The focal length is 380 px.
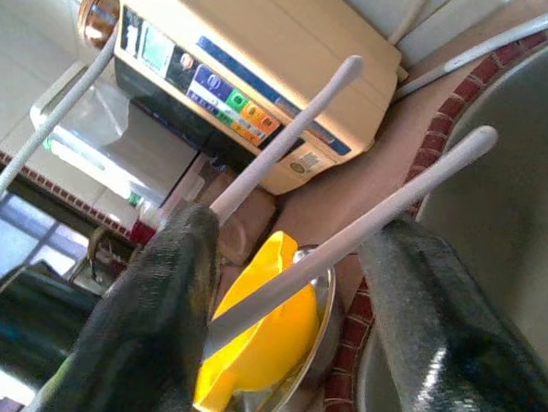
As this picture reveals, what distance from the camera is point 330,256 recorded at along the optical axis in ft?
0.291

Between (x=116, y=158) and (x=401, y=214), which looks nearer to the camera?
(x=401, y=214)

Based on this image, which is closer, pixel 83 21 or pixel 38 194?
pixel 83 21

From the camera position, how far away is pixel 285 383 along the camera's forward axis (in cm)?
24.4

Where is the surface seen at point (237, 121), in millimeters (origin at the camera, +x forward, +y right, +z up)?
(410, -41, 94)

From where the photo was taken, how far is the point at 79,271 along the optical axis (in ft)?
2.083

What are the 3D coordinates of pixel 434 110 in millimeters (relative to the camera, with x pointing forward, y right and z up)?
(333, 145, 86)

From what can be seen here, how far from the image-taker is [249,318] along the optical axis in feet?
0.304

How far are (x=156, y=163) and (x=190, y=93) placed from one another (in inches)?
5.75

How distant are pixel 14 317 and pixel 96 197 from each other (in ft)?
1.553

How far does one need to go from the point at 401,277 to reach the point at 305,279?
25 mm

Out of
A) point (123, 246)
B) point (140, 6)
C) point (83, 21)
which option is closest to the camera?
point (140, 6)

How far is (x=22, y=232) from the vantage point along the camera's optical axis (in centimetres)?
98.6

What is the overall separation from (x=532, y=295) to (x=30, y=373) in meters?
0.560

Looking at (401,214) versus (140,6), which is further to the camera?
(140,6)

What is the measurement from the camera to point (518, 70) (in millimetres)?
284

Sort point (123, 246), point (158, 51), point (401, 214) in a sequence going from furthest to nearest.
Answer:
point (123, 246) → point (158, 51) → point (401, 214)

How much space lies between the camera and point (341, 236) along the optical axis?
0.089 meters

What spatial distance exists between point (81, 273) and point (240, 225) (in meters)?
0.328

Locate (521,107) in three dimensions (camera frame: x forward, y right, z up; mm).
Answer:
(298, 201, 79)

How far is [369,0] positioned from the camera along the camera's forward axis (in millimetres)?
397

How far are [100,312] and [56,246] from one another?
1101 millimetres

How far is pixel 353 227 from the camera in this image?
3.50 inches
